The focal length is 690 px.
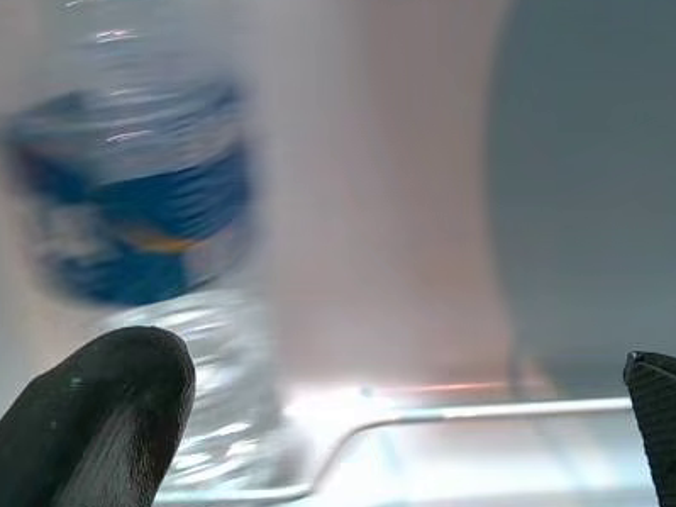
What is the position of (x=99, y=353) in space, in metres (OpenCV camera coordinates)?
(-0.028, 0.012, 0.081)

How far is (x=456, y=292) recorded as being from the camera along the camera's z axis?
0.250 meters

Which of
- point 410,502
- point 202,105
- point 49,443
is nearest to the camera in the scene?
point 49,443

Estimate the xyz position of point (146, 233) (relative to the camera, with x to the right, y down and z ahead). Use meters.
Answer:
(-0.042, -0.004, 0.153)

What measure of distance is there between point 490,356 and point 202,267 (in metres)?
0.140

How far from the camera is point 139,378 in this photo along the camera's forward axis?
7.9cm

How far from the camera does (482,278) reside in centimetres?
24.7

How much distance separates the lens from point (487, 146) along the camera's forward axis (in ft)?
0.727

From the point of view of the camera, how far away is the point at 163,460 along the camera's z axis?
3.51 inches

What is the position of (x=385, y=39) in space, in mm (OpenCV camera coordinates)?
(14, -62, 204)

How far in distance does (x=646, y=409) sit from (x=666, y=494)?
0.041 feet

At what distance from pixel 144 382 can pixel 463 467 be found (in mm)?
173

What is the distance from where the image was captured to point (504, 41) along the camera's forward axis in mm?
205

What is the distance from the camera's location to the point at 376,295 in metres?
0.249

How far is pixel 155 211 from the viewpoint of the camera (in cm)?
15.1

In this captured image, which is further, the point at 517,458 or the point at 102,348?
the point at 517,458

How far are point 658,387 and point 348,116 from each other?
0.142m

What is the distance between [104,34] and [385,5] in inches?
3.40

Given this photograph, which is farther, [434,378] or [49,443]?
[434,378]

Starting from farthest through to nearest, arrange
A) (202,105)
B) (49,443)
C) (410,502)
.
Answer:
(410,502) > (202,105) > (49,443)

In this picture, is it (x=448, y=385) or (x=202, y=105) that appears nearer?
(x=202, y=105)

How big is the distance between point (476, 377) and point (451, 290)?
4.1 centimetres

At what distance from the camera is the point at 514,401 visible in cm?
26.4
